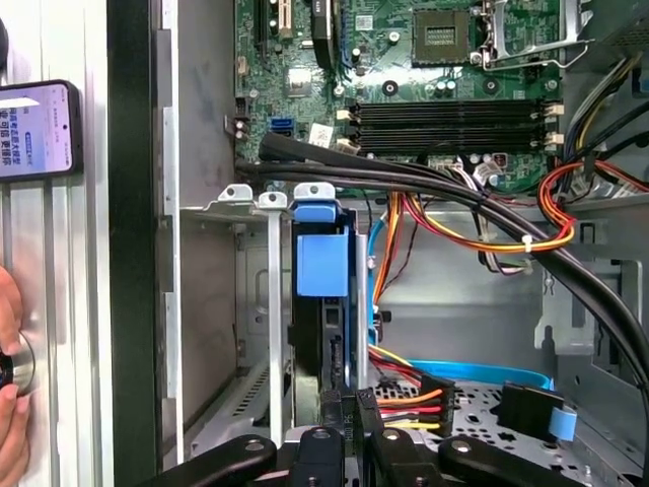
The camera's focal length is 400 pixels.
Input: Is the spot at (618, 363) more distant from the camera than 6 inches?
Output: Yes
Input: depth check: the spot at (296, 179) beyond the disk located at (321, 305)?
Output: Yes
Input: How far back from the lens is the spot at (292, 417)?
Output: 17.7 centimeters from the camera.
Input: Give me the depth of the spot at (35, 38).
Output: That's 34.3 centimeters.
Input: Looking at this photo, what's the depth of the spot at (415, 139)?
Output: It's about 29.9 centimeters away.
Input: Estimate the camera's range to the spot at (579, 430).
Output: Its depth is about 24.0 centimeters.
